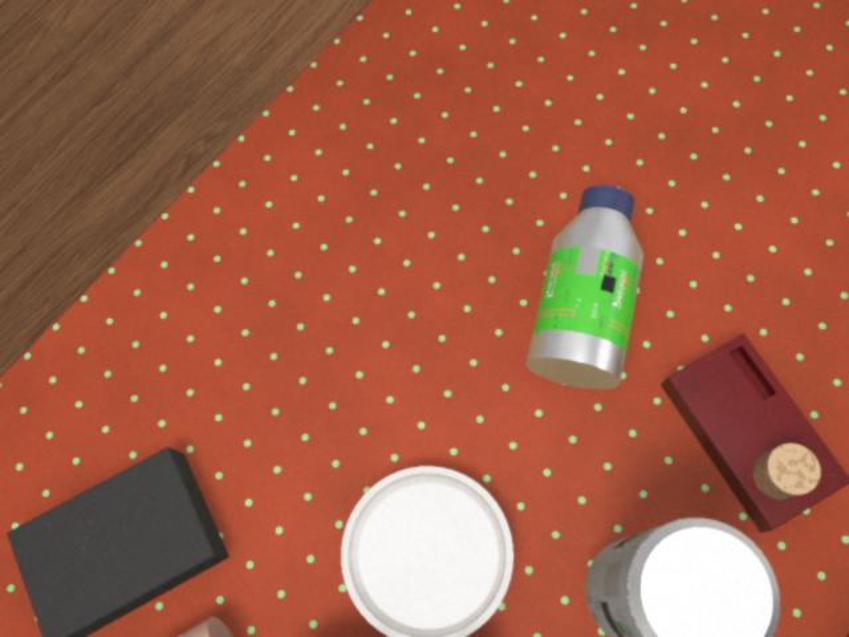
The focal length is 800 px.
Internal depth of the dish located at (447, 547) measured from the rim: 1.3 cm
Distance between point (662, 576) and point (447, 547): 15.4 cm
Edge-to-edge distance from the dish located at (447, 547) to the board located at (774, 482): 11.2 cm
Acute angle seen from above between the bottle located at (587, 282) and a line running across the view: 76 deg
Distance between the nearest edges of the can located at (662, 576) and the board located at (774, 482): 4.5 cm
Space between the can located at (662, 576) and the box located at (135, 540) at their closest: 18.7 cm
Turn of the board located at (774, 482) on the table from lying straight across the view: 61 deg
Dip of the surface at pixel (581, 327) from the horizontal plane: 4 deg
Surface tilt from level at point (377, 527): 0 deg
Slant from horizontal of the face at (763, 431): 0 deg
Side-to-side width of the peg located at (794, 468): 2.4 cm
